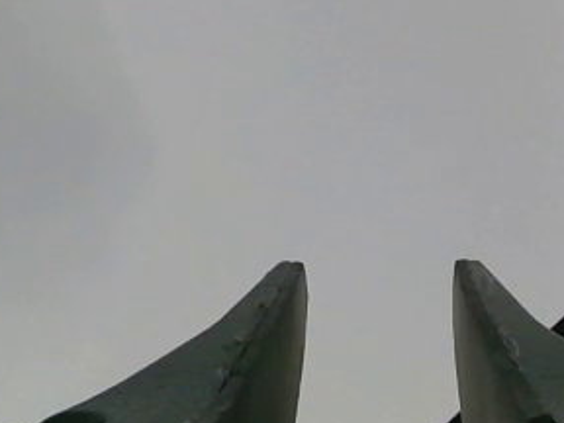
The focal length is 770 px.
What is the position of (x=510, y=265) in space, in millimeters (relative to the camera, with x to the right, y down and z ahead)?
(111, 26, 363)

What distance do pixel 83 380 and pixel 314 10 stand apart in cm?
14.4

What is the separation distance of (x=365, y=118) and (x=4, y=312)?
14.1cm

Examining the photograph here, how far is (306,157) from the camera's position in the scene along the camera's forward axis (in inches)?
10.96

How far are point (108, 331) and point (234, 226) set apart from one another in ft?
0.174

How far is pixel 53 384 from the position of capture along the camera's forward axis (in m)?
0.242

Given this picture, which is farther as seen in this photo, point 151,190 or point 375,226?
point 375,226

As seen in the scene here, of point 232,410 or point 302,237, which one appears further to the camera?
point 302,237

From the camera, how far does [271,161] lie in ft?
0.887

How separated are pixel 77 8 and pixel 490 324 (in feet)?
0.531

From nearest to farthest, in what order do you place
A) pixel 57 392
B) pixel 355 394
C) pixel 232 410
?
pixel 232 410, pixel 57 392, pixel 355 394

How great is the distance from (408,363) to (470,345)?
0.216 meters

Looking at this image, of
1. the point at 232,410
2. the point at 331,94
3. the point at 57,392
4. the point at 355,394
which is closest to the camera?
the point at 232,410

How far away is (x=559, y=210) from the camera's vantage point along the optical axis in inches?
14.91

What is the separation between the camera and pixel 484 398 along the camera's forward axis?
107 mm

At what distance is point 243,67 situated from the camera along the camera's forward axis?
0.256 m

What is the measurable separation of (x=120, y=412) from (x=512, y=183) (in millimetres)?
300

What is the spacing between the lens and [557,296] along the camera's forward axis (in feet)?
1.291

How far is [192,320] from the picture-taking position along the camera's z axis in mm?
265

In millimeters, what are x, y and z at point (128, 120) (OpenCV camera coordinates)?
(-45, -28, 238)

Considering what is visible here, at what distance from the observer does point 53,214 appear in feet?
0.759

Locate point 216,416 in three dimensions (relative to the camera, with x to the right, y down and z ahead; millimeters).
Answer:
(-6, 21, 79)

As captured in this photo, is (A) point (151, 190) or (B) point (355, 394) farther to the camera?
(B) point (355, 394)
